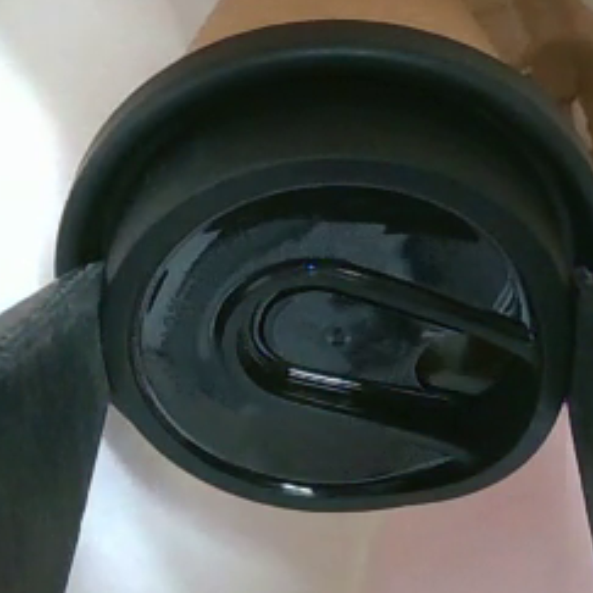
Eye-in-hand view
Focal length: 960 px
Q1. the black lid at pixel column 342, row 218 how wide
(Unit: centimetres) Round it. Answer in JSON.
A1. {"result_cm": 8}

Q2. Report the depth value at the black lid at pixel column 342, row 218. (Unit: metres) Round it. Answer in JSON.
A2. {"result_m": 0.13}

